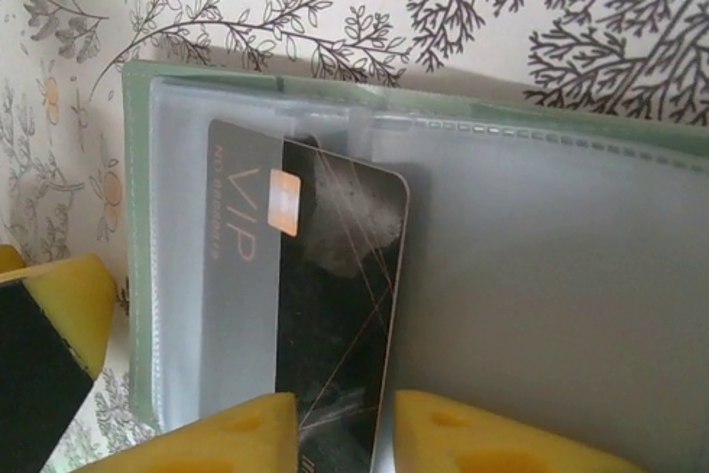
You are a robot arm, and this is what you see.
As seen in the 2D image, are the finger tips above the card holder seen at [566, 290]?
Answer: No
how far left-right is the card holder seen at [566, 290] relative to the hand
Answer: Right by 1.1 in
